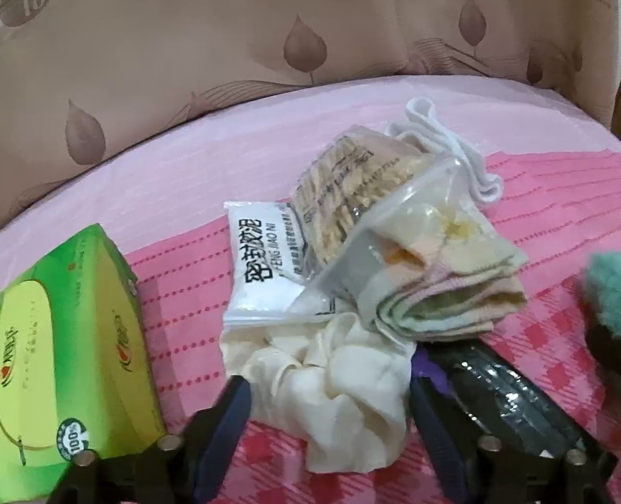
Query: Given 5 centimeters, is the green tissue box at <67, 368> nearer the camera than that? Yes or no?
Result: no
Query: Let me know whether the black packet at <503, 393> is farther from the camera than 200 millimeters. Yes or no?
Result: no
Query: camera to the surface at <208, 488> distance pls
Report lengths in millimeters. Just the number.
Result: 60
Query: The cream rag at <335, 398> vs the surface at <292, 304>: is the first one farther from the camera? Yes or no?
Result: no
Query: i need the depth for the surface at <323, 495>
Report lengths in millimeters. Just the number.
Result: 100
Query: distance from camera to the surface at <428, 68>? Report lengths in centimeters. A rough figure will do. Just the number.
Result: 37
